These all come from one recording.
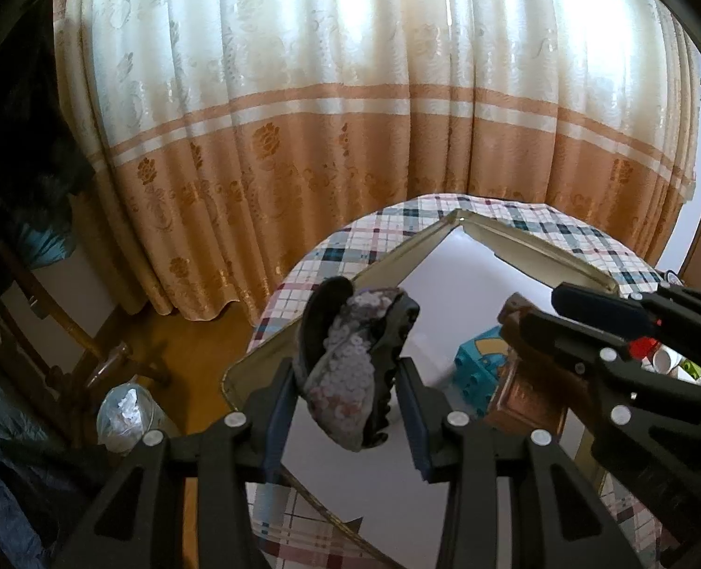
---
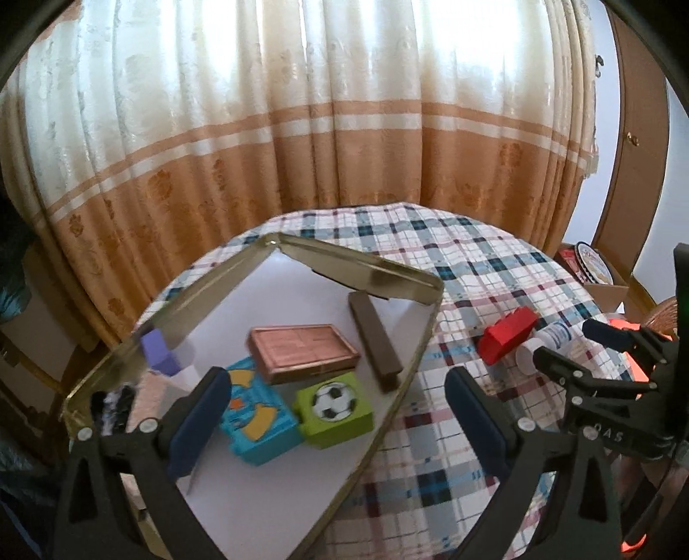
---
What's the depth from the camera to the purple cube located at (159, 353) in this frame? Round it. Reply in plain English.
Close to 16 centimeters.
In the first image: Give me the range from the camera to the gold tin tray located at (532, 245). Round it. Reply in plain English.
Around 25 centimeters.
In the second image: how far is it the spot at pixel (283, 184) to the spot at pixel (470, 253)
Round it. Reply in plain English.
I get 43 centimeters.
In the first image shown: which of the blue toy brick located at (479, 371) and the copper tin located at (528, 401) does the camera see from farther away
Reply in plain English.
It's the blue toy brick.
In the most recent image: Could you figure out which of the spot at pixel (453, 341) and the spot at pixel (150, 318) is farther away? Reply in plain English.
The spot at pixel (453, 341), I'd say.
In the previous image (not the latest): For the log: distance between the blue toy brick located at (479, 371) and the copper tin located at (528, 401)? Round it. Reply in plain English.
Just about 4 centimeters.
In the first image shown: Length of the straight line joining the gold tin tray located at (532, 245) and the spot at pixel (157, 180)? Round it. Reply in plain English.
Approximately 88 centimeters.
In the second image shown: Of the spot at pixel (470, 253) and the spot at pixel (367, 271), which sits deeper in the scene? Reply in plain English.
The spot at pixel (470, 253) lies farther out.
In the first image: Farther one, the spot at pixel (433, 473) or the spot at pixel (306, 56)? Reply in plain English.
I'd go with the spot at pixel (306, 56).
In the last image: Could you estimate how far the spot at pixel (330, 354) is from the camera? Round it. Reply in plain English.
About 18 centimeters.
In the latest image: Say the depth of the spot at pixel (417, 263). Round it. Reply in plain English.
31 centimeters, roughly.
